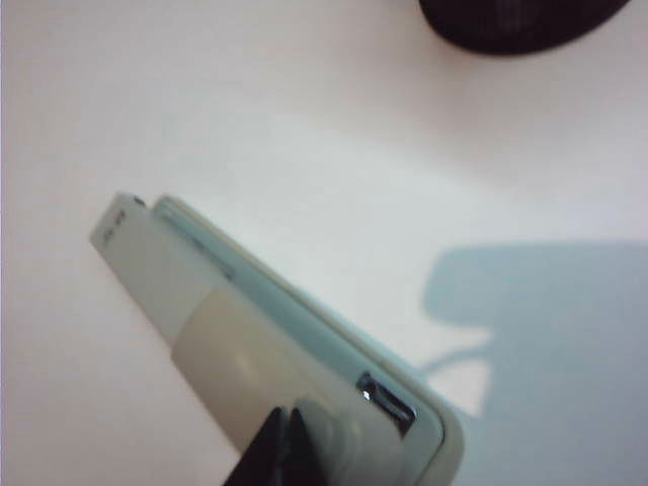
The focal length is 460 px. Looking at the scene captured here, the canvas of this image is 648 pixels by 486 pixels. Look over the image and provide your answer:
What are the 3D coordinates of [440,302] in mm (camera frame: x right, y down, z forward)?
(37, 20, 154)

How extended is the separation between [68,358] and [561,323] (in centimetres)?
20.7

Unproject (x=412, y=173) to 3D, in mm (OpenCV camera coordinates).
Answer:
(30, -25, 169)

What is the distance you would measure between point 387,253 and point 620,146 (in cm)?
8.0

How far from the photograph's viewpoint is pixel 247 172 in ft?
0.653

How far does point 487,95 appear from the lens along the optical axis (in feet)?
0.540

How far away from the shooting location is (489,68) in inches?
6.56

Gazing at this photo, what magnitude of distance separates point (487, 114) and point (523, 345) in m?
0.080

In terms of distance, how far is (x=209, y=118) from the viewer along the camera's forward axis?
215 millimetres

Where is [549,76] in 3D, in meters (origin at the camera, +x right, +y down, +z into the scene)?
(0.075, -0.056, 0.157)

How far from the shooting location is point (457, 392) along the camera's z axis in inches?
5.74

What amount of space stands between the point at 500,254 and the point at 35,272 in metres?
0.225

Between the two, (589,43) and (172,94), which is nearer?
(589,43)

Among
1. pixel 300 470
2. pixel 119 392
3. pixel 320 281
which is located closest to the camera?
pixel 300 470

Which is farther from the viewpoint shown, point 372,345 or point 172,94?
point 172,94

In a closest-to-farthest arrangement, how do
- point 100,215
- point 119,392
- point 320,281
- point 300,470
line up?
point 300,470 < point 320,281 < point 119,392 < point 100,215

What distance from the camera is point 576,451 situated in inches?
5.13

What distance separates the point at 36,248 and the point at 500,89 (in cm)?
23.4

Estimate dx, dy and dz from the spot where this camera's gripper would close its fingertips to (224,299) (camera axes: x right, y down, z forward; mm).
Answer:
(-21, -21, 33)

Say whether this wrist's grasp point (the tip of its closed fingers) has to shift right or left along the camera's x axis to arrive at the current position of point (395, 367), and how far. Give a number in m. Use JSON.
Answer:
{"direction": "right", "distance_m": 0.031}

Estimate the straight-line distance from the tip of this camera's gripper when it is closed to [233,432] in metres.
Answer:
0.027

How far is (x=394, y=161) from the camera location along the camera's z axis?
0.567ft

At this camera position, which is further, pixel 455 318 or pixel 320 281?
pixel 320 281

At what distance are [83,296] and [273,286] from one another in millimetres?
107

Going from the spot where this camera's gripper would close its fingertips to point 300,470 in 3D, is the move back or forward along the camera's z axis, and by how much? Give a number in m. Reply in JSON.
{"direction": "back", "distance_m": 0.018}

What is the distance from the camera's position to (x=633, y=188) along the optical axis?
0.140 meters

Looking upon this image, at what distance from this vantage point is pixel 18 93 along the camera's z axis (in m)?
0.284
